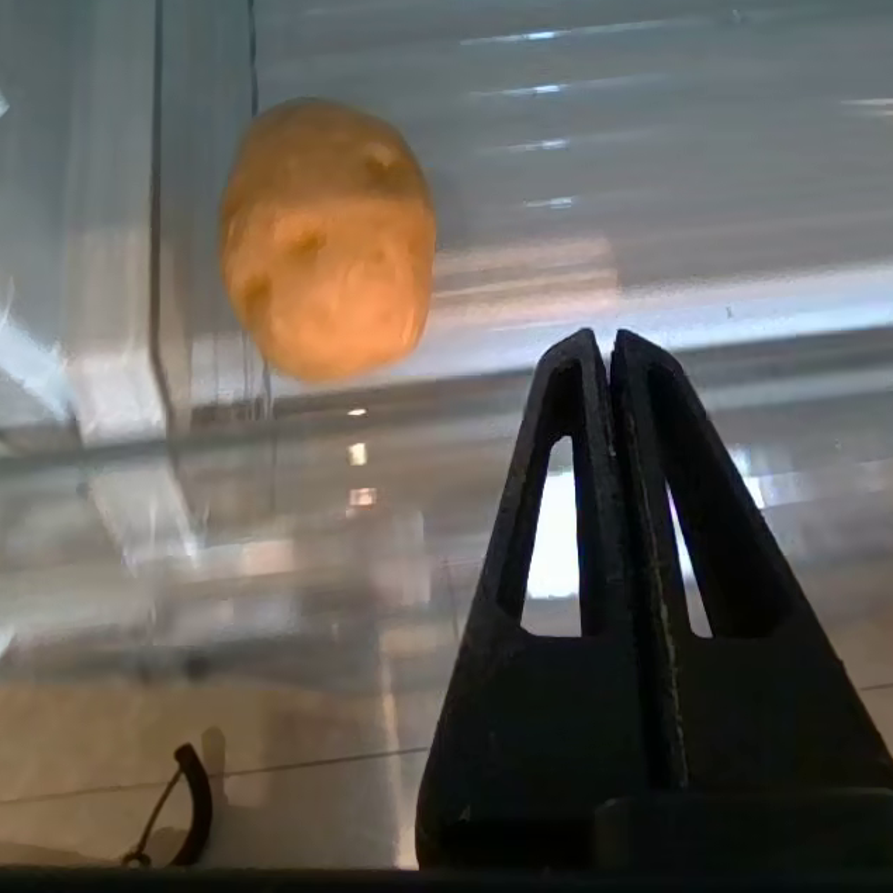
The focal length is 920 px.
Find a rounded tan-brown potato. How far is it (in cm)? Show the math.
Pixel: (328, 238)
Endpoints: (327, 100), (327, 381)
Apparent span = 381 - 100 = 281 px
Actual span: about 8.5 cm
Distance = focal length * actual span / apparent span = 920 * 8.5 / 281 = 27.8 cm
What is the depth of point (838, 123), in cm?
33.5
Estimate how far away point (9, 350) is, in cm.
28.7
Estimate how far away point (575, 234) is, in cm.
32.0
